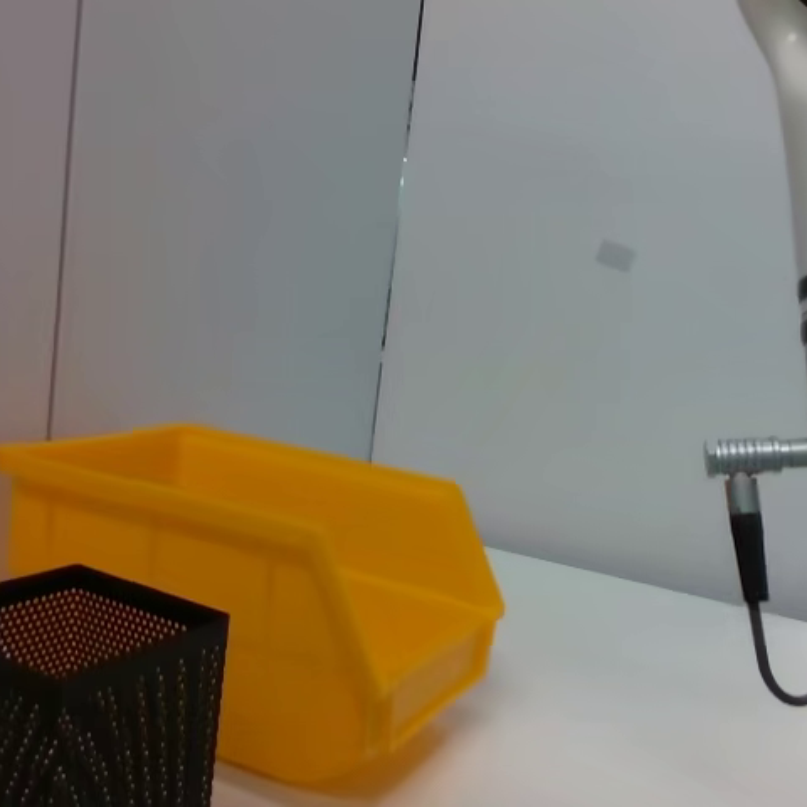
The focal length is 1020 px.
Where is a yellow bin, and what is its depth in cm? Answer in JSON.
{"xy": [253, 574], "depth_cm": 43.9}
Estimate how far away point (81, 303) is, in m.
0.576
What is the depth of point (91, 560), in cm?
47.8
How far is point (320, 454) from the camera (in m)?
0.581
